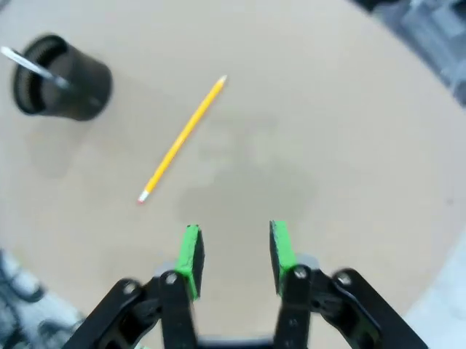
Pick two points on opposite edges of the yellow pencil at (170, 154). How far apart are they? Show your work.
Real size ≈ 17.9 cm
Edges: (138, 202), (225, 75)
Apparent size = √((225 − 138)² + (202 − 75)²) = 154 px
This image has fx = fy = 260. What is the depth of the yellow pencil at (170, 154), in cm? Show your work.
Distance from the camera = focal length × real size ÷ apparent size = 260 × 17.9 ÷ 154 = 30.2 cm
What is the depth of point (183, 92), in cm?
28.7
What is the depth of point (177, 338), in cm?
7.0
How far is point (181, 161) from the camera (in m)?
0.297
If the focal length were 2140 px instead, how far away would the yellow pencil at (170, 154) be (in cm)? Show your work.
Distance from the camera = focal length × real size ÷ apparent size = 2140 × 17.9 ÷ 154 = 248.7 cm
